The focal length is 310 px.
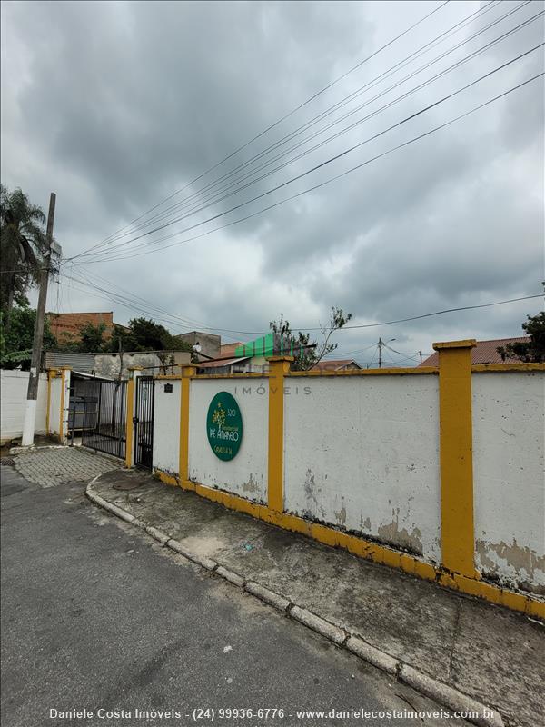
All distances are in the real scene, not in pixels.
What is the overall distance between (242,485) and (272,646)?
2.56m

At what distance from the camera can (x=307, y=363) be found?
1319 cm

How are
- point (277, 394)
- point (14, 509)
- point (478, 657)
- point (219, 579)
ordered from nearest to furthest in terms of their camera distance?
point (478, 657), point (219, 579), point (277, 394), point (14, 509)

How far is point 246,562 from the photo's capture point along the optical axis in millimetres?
3576

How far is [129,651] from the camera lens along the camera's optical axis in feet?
7.89

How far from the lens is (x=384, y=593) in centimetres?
296

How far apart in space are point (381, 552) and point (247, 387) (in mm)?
2830

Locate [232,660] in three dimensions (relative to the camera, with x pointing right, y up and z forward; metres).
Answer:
(-0.30, -2.23, 2.30)

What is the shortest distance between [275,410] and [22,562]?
3642 mm

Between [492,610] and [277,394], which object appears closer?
[492,610]

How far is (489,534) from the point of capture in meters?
2.85

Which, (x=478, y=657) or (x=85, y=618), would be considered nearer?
(x=478, y=657)

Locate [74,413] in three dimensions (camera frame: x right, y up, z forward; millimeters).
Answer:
(-6922, -1766, 10719)

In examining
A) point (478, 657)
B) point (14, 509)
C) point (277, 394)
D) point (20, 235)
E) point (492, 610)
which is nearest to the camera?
point (478, 657)

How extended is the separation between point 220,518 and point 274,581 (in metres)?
1.75

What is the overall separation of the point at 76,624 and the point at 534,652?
12.2ft

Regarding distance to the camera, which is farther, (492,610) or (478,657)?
(492,610)

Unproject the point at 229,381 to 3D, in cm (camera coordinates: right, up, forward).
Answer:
(-74, -30, 524)

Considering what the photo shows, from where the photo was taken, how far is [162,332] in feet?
105

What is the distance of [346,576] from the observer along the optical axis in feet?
10.6

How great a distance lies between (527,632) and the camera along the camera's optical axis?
2.48 meters

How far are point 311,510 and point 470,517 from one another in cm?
186

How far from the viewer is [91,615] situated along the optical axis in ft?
9.24
